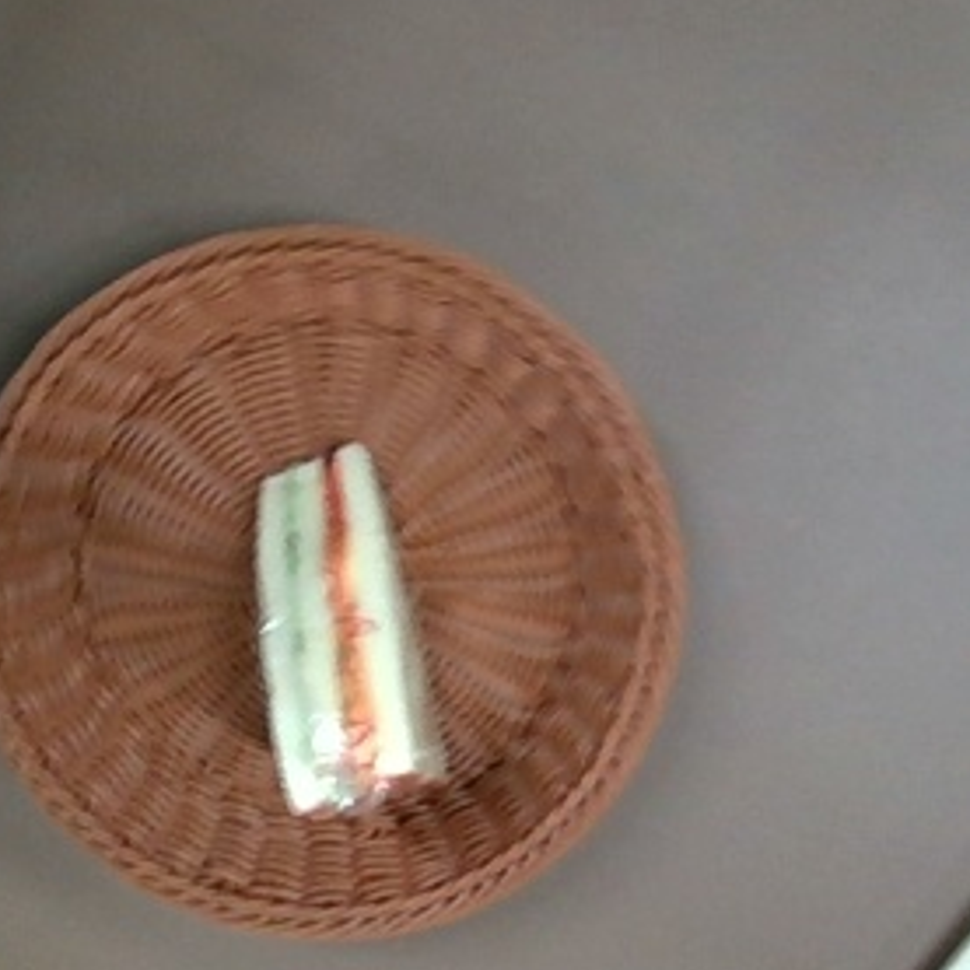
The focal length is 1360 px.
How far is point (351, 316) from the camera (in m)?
0.557
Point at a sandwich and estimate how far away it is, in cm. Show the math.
Location: (337, 639)
Edges: (259, 647), (410, 613)
Size in pixels = √((410 - 259)² + (647 - 613)²) = 155 px
Real size ≈ 5.8 cm
Distance from the camera = focal length × real size / size in pixels = 1360 × 5.8 / 155 = 50.9 cm
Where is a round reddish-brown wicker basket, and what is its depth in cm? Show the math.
Location: (89, 404)
Edges: (206, 916), (430, 245)
Size in pixels = √((430 - 206)² + (916 - 245)²) = 707 px
Real size ≈ 28.9 cm
Distance from the camera = focal length × real size / size in pixels = 1360 × 28.9 / 707 = 55.6 cm
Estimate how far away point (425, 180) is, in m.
0.568
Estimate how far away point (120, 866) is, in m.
0.565
